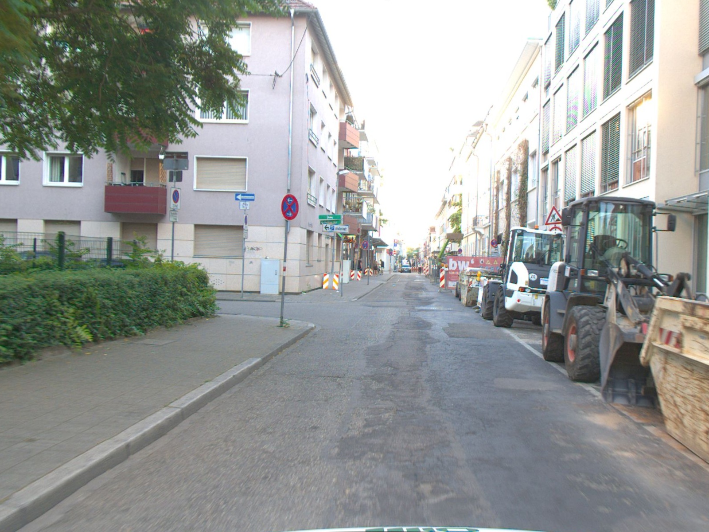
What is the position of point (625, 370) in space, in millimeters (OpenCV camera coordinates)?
(3205, 1176, 8325)

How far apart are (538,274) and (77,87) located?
11075 mm

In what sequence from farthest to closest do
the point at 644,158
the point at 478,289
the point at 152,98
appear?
the point at 478,289
the point at 644,158
the point at 152,98

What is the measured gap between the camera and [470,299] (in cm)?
2671

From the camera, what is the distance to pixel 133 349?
10.8m

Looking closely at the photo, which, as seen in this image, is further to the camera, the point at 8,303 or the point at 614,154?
the point at 614,154

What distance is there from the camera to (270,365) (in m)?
10.4

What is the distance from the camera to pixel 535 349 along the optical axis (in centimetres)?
1235

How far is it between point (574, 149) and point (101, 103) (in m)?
20.9

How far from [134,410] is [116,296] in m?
5.52

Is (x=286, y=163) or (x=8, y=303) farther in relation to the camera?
(x=286, y=163)

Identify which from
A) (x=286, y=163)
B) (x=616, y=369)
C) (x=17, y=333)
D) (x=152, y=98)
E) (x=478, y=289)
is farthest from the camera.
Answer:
(x=286, y=163)

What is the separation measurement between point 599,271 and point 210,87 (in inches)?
337

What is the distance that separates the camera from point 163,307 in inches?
573

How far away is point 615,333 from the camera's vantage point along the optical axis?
8.08 meters

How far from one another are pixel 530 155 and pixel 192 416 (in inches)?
1489

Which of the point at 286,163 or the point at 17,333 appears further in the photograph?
the point at 286,163

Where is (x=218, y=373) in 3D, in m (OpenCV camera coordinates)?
(-1.70, 1.28, 9.05)

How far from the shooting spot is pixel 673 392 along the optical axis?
674 centimetres

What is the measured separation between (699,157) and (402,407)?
51.5 ft

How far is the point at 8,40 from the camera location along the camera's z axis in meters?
7.87

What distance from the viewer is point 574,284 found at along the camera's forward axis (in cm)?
1143

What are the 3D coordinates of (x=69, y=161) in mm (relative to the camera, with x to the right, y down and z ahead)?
(-12400, -4342, 31676)
